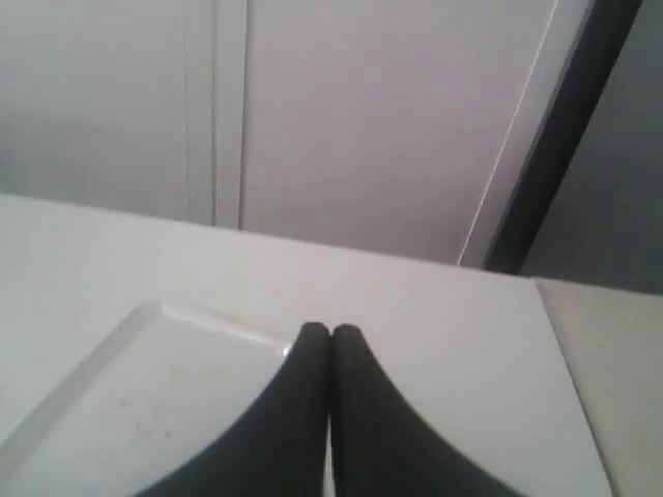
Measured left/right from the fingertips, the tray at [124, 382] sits 191 mm to the left.
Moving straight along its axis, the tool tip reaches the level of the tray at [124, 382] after 309 mm.
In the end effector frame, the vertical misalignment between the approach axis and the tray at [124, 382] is 238 mm down.
